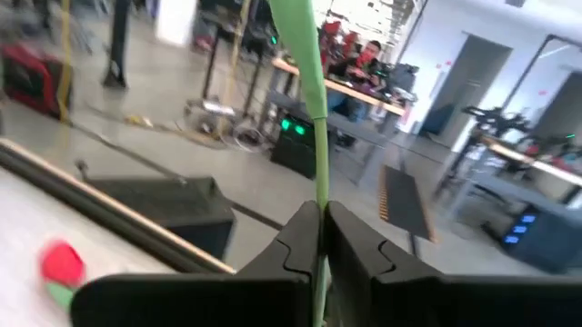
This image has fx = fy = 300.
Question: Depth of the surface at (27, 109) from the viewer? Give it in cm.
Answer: 219.2 cm

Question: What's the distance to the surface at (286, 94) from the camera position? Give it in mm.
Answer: 3022 mm

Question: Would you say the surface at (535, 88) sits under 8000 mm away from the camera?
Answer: yes

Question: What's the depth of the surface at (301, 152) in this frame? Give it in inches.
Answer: 105.0 in

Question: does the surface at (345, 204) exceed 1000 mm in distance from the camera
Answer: yes

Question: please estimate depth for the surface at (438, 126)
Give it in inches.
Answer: 208.2 in

